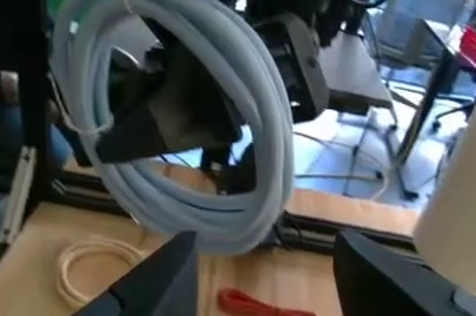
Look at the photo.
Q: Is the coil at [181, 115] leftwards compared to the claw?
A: Yes.
